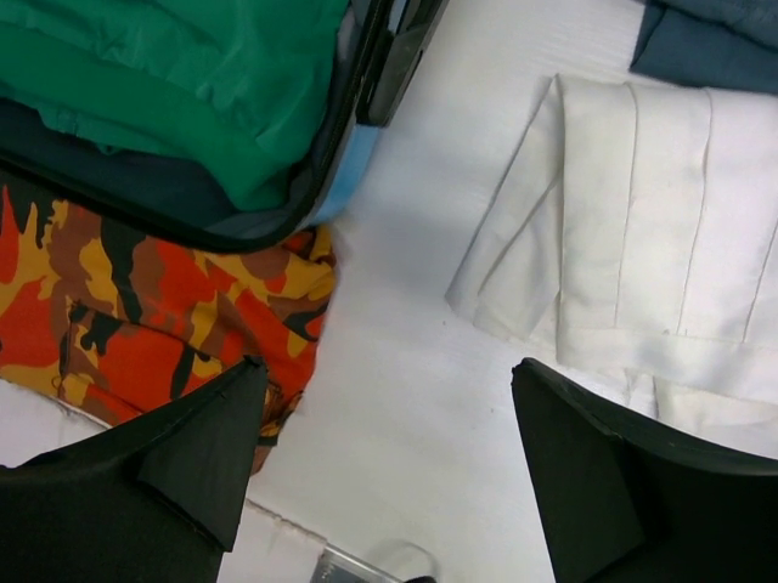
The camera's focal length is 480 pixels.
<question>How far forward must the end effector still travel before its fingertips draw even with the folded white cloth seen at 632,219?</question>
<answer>Something like 13.7 cm.</answer>
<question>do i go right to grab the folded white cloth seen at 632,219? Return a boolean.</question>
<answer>true</answer>
